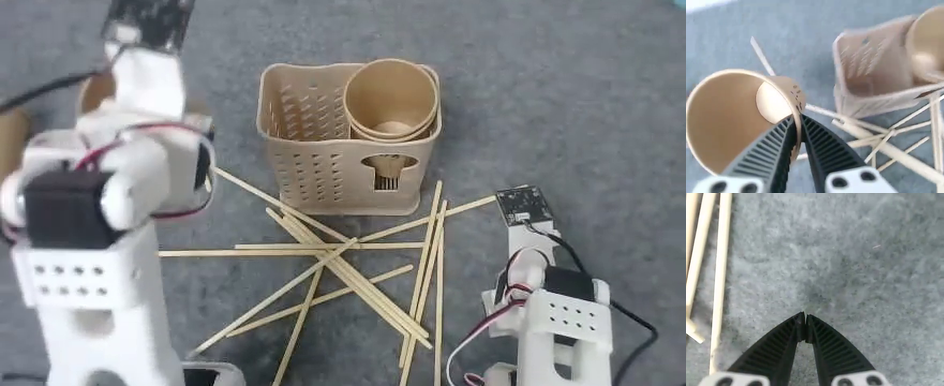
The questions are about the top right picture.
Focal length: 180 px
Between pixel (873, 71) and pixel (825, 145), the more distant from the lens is pixel (873, 71).
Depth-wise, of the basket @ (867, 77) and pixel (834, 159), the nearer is pixel (834, 159).
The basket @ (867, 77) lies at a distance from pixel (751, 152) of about 29.1 centimeters.
